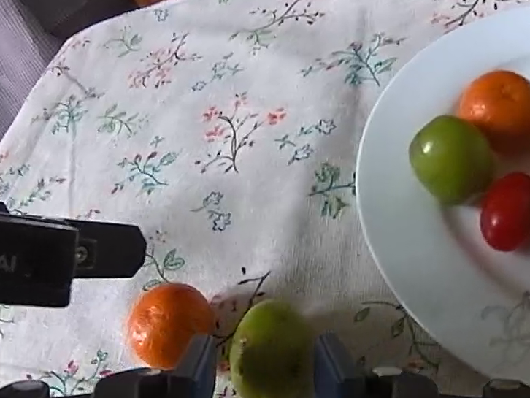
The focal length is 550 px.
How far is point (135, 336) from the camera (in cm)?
19.1
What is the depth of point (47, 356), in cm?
22.7
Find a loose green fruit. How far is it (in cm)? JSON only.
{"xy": [270, 350], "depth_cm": 14.4}
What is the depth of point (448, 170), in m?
0.181
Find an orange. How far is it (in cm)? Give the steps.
Position in the image: (167, 323)
Endpoints: (133, 352), (200, 292)
Apparent size = sqrt((200 - 133)**2 + (352 - 292)**2) = 90 px
True size ~ 3.3 cm
Distance = focal length * true size / apparent size = 550 * 3.3 / 90 = 20.2 cm
